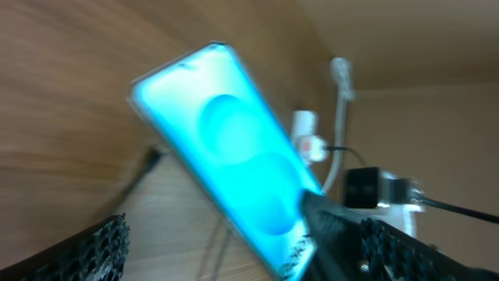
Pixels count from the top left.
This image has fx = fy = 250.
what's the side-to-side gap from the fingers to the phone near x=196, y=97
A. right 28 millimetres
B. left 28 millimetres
B
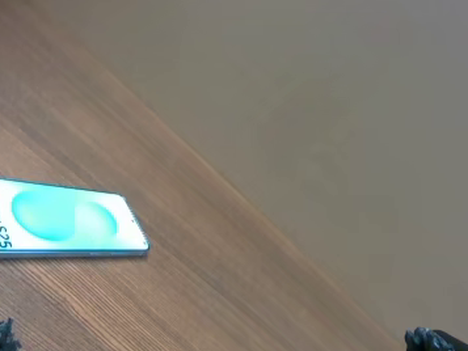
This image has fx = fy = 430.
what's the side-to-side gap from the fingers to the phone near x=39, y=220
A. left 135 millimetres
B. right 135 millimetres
A
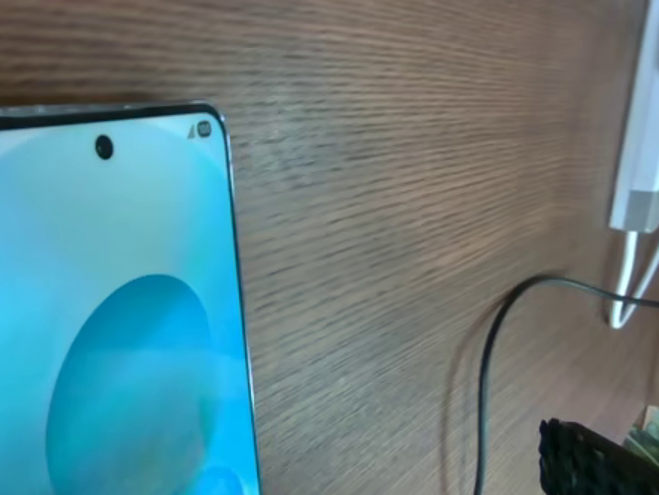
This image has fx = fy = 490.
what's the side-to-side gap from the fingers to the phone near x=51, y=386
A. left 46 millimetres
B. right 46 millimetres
A
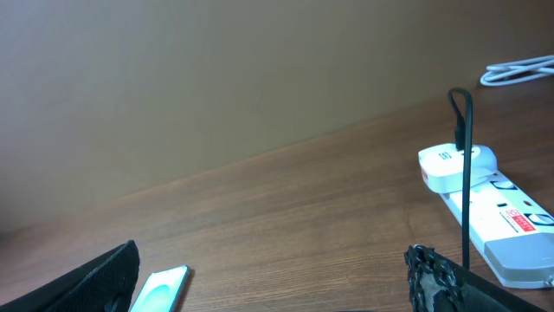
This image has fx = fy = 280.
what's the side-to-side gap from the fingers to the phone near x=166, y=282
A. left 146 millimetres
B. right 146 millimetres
A
